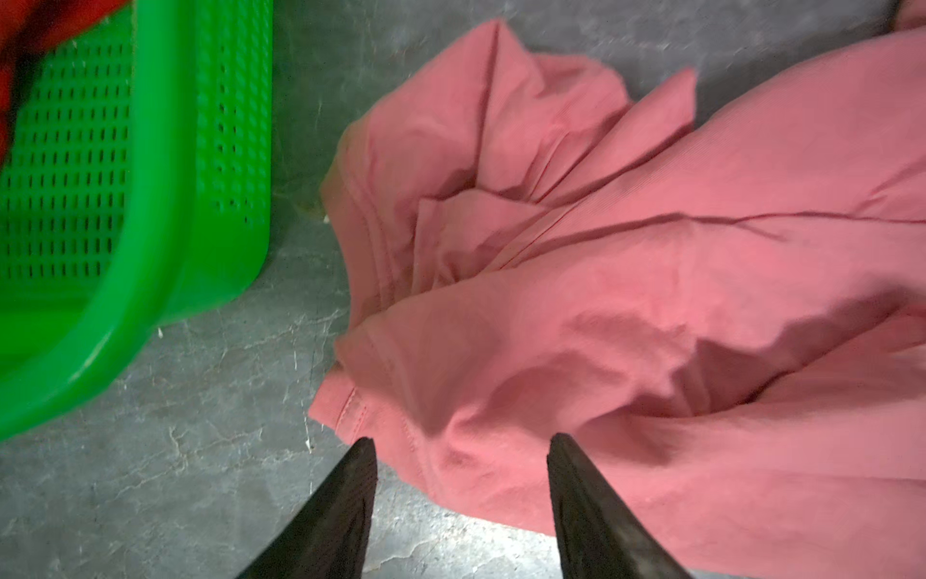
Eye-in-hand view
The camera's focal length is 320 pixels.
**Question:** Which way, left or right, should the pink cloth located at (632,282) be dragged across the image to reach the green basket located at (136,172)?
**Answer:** left

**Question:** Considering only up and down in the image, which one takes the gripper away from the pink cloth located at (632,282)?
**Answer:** down

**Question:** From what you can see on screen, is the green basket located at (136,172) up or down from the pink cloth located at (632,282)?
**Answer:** up

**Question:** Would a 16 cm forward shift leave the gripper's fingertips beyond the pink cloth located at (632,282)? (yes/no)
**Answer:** yes

